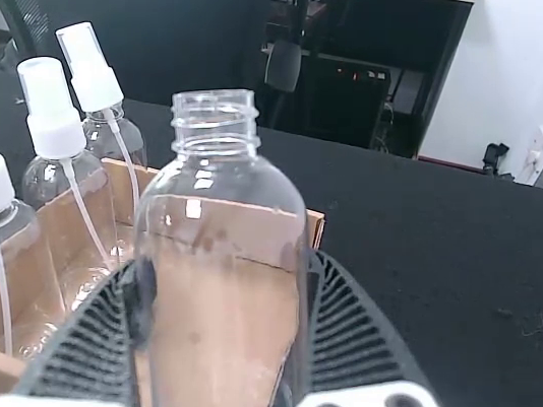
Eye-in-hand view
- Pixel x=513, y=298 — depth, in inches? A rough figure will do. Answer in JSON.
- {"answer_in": 12}
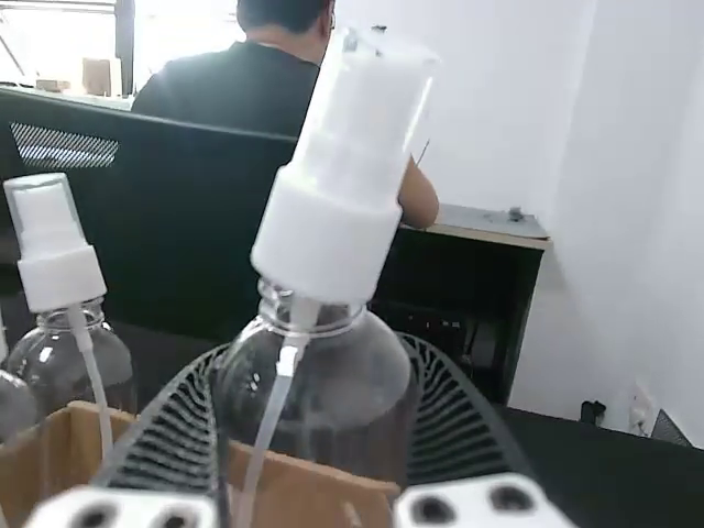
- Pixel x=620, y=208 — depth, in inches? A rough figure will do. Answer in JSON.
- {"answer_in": 53}
